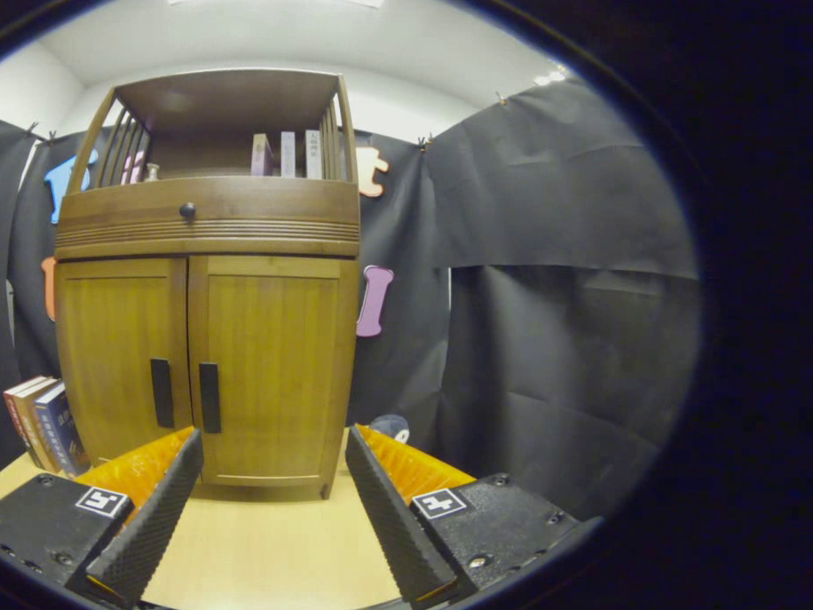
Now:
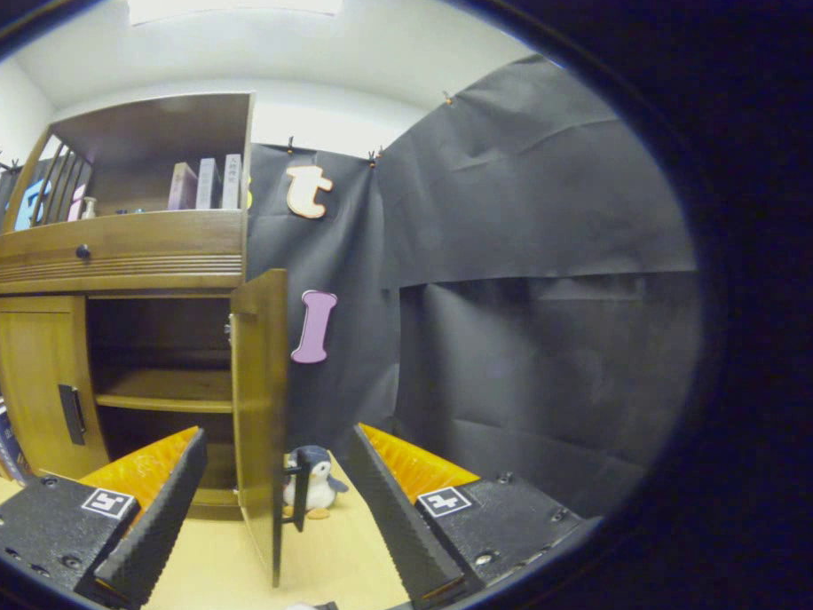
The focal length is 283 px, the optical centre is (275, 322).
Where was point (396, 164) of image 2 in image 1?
[449, 153]
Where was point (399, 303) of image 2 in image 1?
[451, 282]
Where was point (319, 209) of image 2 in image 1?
[378, 189]
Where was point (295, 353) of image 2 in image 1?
[357, 326]
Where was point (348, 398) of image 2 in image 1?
[399, 373]
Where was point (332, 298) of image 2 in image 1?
[389, 274]
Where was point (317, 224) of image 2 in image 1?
[375, 202]
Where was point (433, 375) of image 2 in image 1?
[484, 352]
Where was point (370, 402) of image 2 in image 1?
[418, 378]
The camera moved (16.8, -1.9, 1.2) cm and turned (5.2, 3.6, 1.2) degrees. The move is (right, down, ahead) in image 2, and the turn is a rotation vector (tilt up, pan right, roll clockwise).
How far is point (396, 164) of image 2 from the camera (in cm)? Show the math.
Match in image 1: (449, 153)
Lens distortion: too large to triangulate
Depth by eye: about 95.5 cm
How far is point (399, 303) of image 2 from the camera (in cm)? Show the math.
Match in image 1: (451, 282)
Lens distortion: too large to triangulate
Depth by eye: about 112.7 cm
